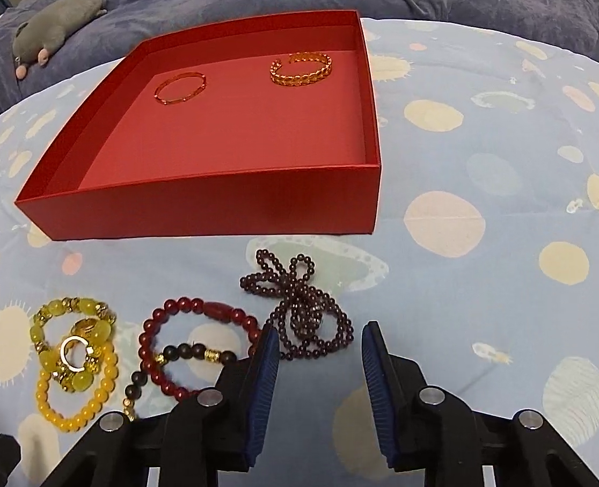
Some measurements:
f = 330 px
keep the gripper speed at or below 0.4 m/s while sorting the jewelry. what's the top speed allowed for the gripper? 0.4 m/s
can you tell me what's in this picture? a robot gripper is over a light blue patterned cloth with several beaded bracelets and a dark string of beads on it, near an open red box holding two gold-coloured bracelets.
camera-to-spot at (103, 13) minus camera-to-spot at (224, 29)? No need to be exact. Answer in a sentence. Behind the spot at (224, 29), at a greater camera distance, sits the spot at (103, 13), by 64 cm.
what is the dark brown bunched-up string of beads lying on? the light blue patterned cloth
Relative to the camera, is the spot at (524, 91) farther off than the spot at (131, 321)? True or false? True
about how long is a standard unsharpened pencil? a standard unsharpened pencil is about 19 cm long.
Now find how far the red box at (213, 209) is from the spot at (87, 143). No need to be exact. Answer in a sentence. A string stretched from the spot at (87, 143) to the red box at (213, 209) would measure 18 cm.
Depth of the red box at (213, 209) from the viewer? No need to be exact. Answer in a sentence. The red box at (213, 209) appears at a camera distance of 17 cm.
